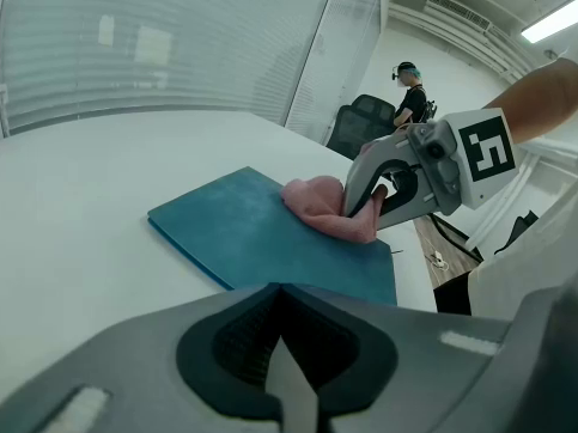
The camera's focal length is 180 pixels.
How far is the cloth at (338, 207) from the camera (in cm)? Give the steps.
Physical span ~ 10.4 cm
Edge pixels: (281, 196), (379, 216)
Span in pixels = sqrt((379 - 281)**2 + (216 - 196)**2) = 100 px
Depth = focal length * physical span / span in pixels = 180 * 10.4 / 100 = 18.7 cm
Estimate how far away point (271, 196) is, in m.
0.21
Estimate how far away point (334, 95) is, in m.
1.51
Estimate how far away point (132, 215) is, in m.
0.12
